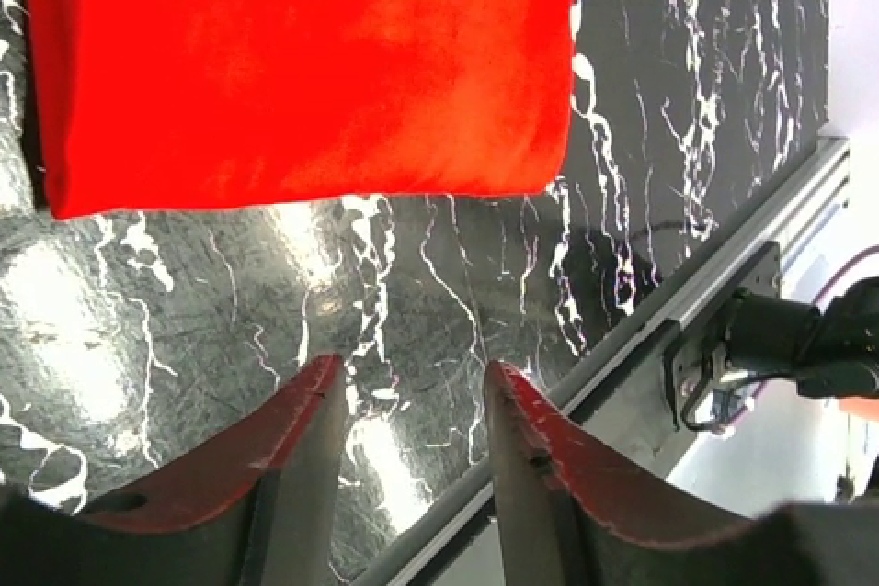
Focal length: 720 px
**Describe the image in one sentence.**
A two-fingered gripper points at a folded bright red cloth lying on a shiny black surface with white marble-like veins, with a metal rail along the right side.

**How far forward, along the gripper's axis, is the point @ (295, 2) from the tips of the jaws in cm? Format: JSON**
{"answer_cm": 14.8}

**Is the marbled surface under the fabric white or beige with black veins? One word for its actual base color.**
Black

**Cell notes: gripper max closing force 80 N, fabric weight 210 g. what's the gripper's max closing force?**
80 N

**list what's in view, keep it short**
Red cloth, black marbled tabletop, gripper fingers, metal rail, black device with a cable

